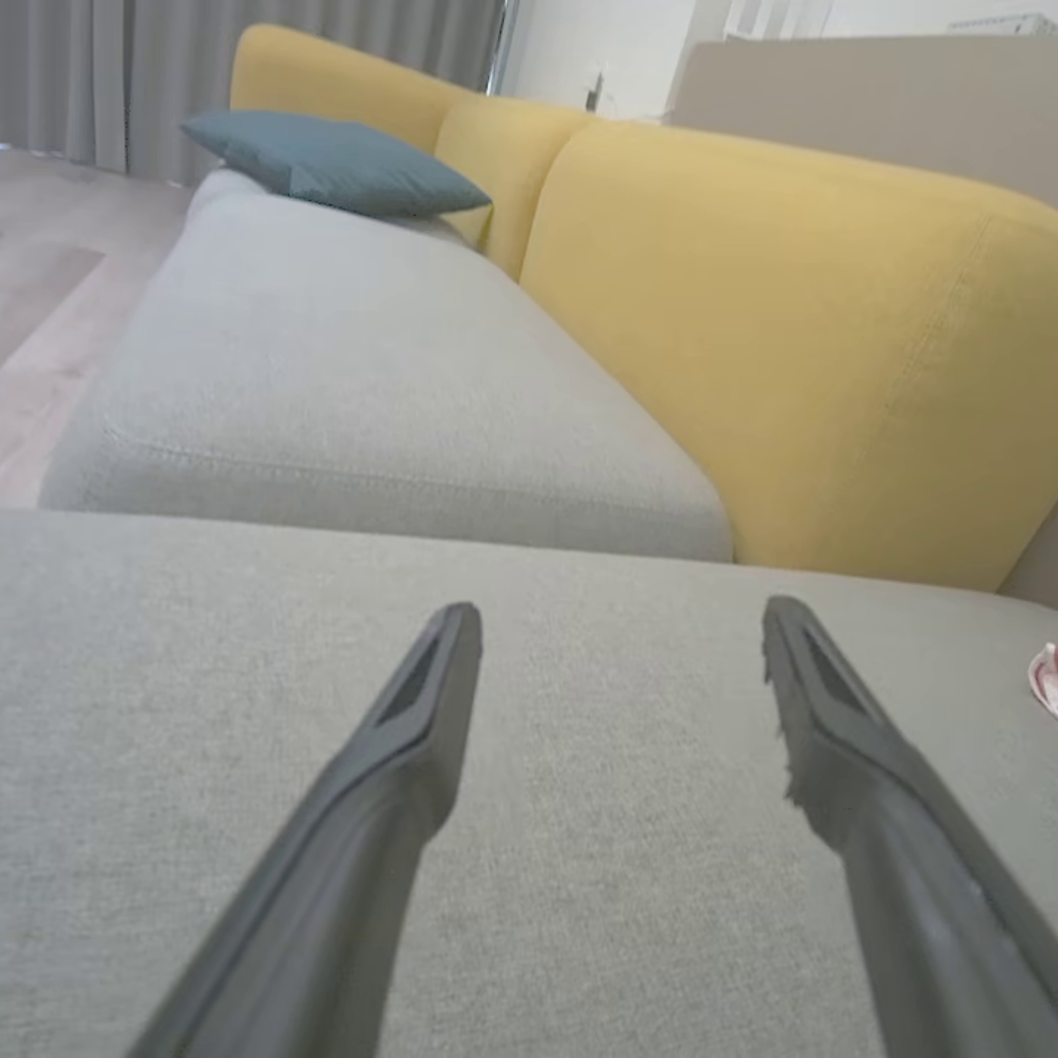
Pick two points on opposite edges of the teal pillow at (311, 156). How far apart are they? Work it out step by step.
Physical size: about 65.3 cm
Opposite edges: (182, 125), (489, 200)
Size in the image = sqrt((489 - 182)^2 + (200 - 125)^2) = 316 px
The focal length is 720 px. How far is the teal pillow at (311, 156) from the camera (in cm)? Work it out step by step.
Depth = focal length * physical size / size in the image = 720 * 65.3 / 316 = 148.8 cm
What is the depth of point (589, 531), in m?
0.618
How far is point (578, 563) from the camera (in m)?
0.435
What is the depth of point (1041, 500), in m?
0.741
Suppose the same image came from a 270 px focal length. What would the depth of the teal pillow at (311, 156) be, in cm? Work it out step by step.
Depth = focal length * physical size / size in the image = 270 * 65.3 / 316 = 55.8 cm
